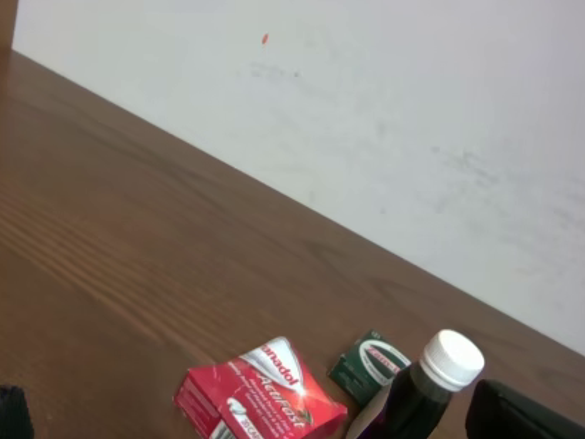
### Which sideways error, left or right from the camera's view, does the green packet located at column 369, row 364 have when the gripper is the reference?
Right.

### From the wrist camera's view, which side of the green packet located at column 369, row 364 faces toward the gripper: left or right?
Left.

### Between saying the bottle located at column 397, row 419 is on the photo's right and saying it is on the photo's left, which is the mistake, the second or the first?
The second.

